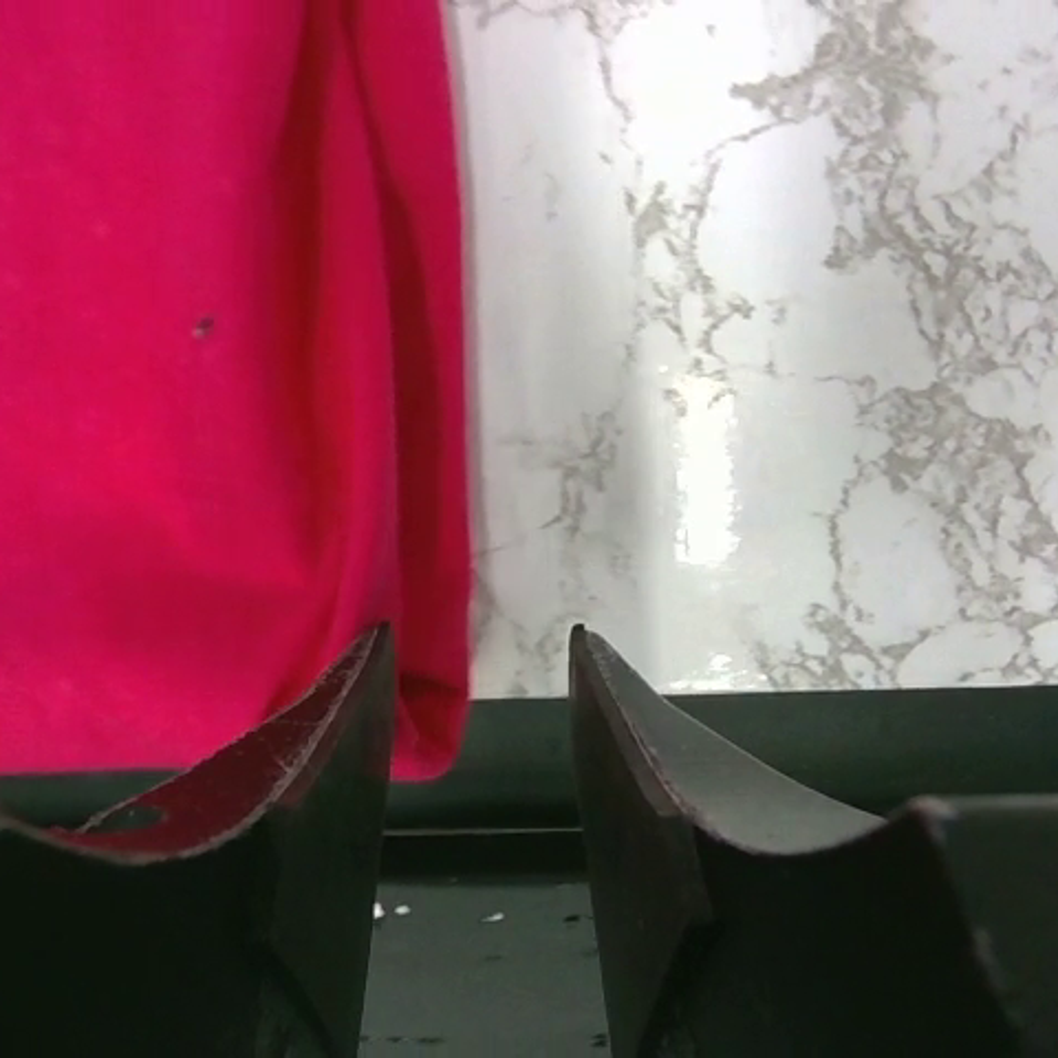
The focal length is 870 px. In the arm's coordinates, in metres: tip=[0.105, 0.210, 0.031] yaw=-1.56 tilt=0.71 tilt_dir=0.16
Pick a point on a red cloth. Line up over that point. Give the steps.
Red cloth: at (126, 254)
Spot straight below the gripper: (496, 615)
Offset right in the picture: about -0.068 m
Offset up in the picture: about 0.070 m
Picture right, in the arm's axes = (cos(yaw), sin(yaw)) = (cos(-1.56), sin(-1.56)) = (0.011, -1.000)
Picture up, in the arm's axes = (-sin(yaw), cos(yaw)) = (1.000, 0.011)
Move = offset right * picture right + offset up * picture up = -0.068 * (0.011, -1.000) + 0.070 * (1.000, 0.011) = (0.069, 0.069) m
Target = tip + move = (0.105, 0.210) + (0.069, 0.069) = (0.174, 0.279) m
Length of the move = sqrt(0.069^2 + 0.069^2) = 0.098 m
Lined up already (within 0.02 m)? 0.098 >= 0.02, so no
